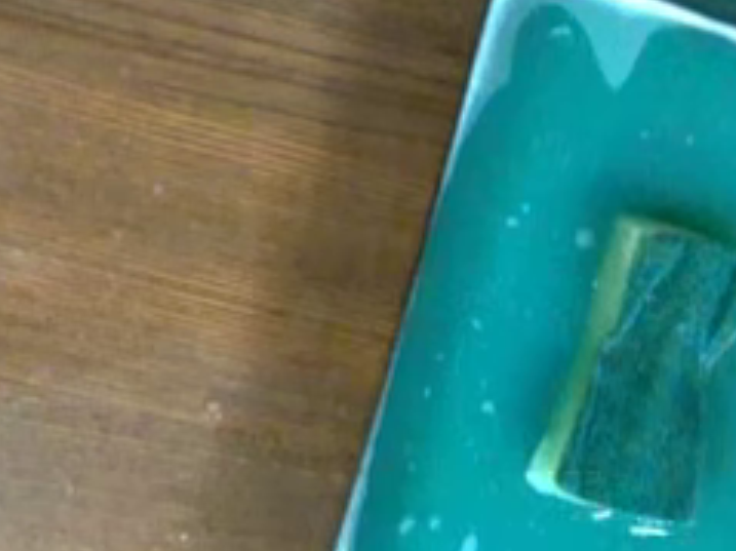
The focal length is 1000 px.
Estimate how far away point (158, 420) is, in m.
0.320
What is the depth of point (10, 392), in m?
0.311
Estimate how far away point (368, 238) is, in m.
0.332
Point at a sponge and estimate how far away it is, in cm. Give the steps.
Position in the image: (651, 367)
Edges: (604, 508), (698, 231)
Span in the image = sqrt((698 - 604)^2 + (508 - 231)^2) = 293 px
Physical span: about 9.6 cm
Depth = focal length * physical span / span in the image = 1000 * 9.6 / 293 = 32.8 cm
